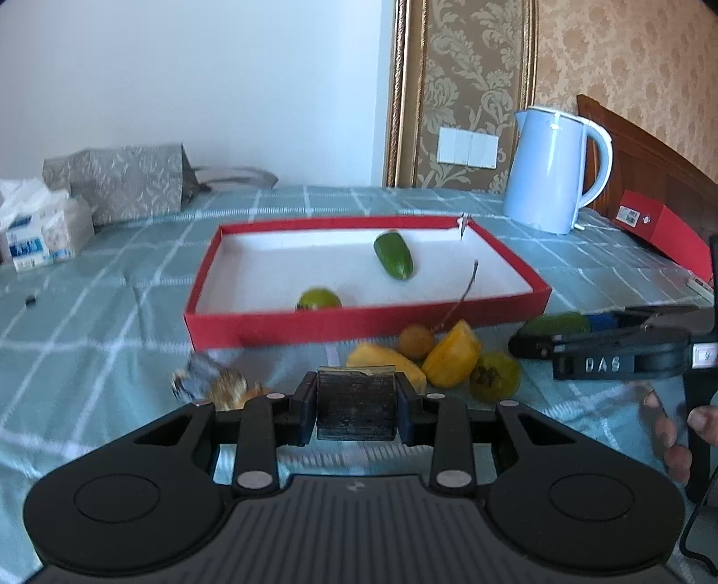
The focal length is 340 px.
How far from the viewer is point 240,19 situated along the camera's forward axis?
1.870ft

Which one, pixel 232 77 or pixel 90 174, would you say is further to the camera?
pixel 232 77

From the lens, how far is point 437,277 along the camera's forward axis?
0.354 meters

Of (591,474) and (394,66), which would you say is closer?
(591,474)

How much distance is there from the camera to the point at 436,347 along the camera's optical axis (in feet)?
0.720

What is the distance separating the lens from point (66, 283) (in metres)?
0.296

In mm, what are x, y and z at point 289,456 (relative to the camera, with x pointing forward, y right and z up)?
(165, -38, -89)

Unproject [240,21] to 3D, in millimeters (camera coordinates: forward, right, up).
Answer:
(574, -276, 640)

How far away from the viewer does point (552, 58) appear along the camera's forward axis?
28.01 inches

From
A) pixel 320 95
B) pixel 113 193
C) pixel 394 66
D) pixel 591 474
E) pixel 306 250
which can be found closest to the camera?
pixel 591 474

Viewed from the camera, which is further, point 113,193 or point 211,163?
point 211,163

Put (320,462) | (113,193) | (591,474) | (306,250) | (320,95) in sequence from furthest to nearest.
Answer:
(320,95), (113,193), (306,250), (320,462), (591,474)

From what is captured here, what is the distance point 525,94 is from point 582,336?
834 millimetres

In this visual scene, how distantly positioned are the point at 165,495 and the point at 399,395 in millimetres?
88

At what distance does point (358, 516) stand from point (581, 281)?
453mm

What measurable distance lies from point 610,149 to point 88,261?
873mm

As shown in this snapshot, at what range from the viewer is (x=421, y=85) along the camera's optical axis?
665 millimetres

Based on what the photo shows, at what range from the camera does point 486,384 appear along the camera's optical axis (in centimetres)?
19.7

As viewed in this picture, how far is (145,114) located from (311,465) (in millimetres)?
861

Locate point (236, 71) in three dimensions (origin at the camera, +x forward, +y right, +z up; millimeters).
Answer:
(638, -285, 522)

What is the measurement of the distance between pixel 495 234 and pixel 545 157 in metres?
0.197

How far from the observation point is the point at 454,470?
63 millimetres

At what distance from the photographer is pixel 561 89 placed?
2.520 feet
